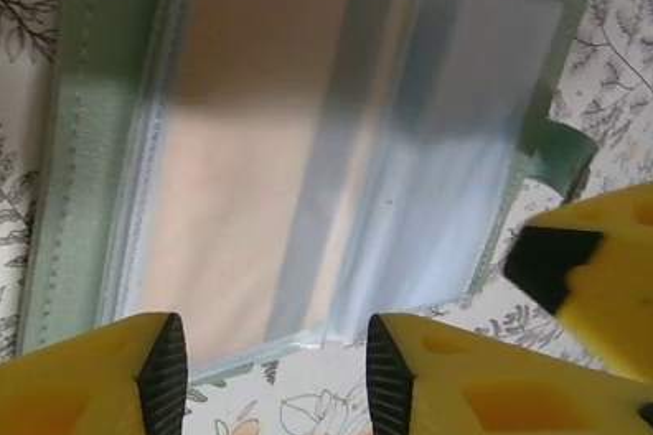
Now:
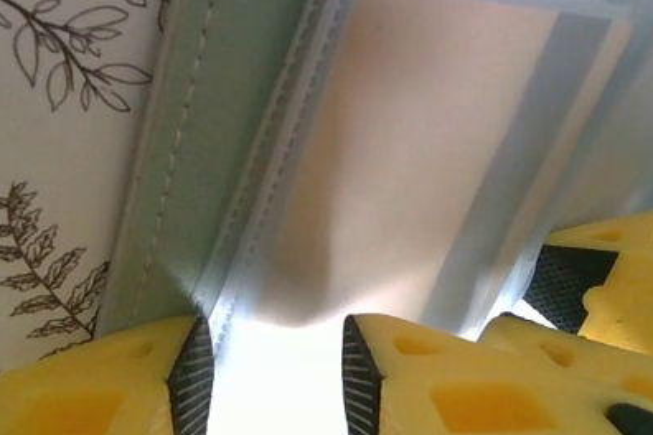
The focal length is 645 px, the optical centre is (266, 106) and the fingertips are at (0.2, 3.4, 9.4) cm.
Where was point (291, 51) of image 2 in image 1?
[156, 19]
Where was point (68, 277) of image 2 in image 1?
[25, 195]
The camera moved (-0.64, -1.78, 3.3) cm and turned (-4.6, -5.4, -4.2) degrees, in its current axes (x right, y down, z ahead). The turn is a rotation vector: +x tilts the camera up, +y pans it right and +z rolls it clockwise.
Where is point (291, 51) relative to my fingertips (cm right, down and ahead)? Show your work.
In image 1: (156, 19)
Lens distortion: small
Corrected for the turn = (156, 19) rotated by (4.6, 5.4, 4.2) degrees = (225, -39)
Disparity in y = -39 − 51 = -90 px
Pixels from centre = -39 − 106 = -145 px
Depth = (focal length × move down − pixels from centre × move ahead) ÷ disparity = (645 × (-1.78) − (-145) × 3.3) ÷ (-90) = (-1148.1 − (-478.5)) ÷ (-90) = -669.6 ÷ (-90) = 7.4 cm
Right of the camera = (x − centre x) × depth ÷ focal length = (291 − 266) × 7.4 ÷ 645 = 0.3 cm
Down from the camera = (y − centre y) × depth ÷ focal length = (51 − 106) × 7.4 ÷ 645 = -0.6 cm
Offset = (right, down, depth) − fingertips = (0.3, -0.6, 7.4) − (0.2, 3.4, 9.4) = (0.1, -4.0, -2.0) cm
Between the fingers? no
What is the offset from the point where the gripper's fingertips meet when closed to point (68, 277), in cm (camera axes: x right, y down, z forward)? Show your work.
In image 1: (25, 195)
Lens distortion: small
Corrected for the turn = (25, 195) rotated by (4.6, 5.4, 4.2) degrees = (90, 126)
Disparity in y = 126 − 277 = -151 px
Pixels from centre = 126 − 106 = 20 px
Depth = (focal length × move down − pixels from centre × move ahead) ÷ disparity = (645 × (-1.78) − 20 × 3.3) ÷ (-151) = (-1148.1 − 66) ÷ (-151) = -1214.1 ÷ (-151) = 8.0 cm
Right of the camera = (x − centre x) × depth ÷ focal length = (68 − 266) × 8.0 ÷ 645 = -2.5 cm
Down from the camera = (y − centre y) × depth ÷ focal length = (277 − 106) × 8.0 ÷ 645 = 2.1 cm
Offset = (right, down, depth) − fingertips = (-2.5, 2.1, 8.0) − (0.2, 3.4, 9.4) = (-2.7, -1.3, -1.4) cm
Between the fingers? maybe
